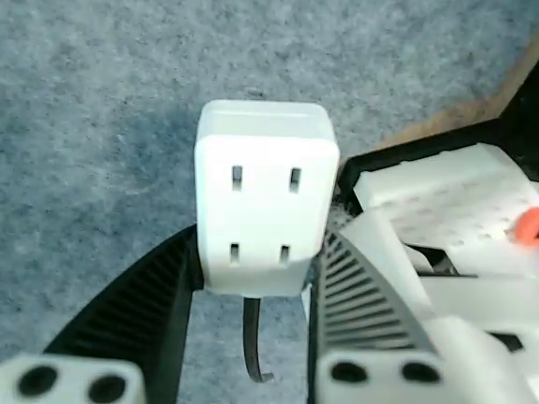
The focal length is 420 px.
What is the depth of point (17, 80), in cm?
14.4
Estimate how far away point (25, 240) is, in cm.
16.8
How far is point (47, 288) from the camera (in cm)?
17.8
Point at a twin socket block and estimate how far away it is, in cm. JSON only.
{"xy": [265, 180], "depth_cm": 10.2}
